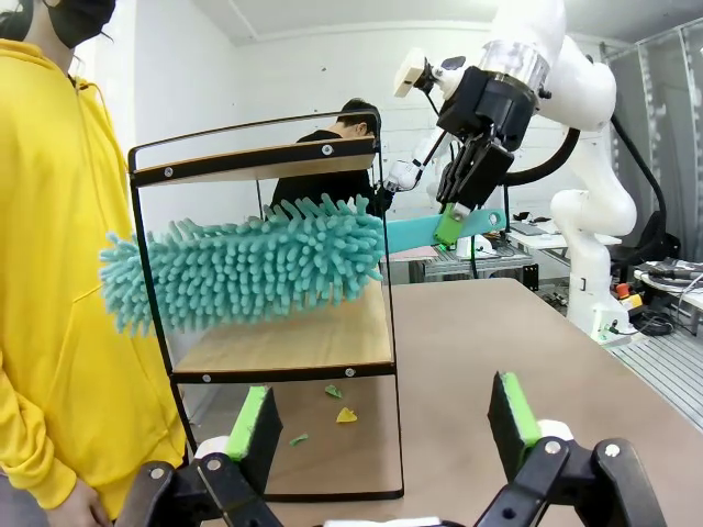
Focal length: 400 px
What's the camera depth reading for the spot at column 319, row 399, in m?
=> 0.57 meters
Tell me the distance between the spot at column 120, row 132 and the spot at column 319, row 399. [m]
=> 1.79 meters
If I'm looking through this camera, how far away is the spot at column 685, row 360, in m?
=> 0.71 meters
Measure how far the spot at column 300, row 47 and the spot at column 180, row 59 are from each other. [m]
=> 1.46 meters
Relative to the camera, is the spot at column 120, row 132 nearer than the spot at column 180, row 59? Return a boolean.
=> True
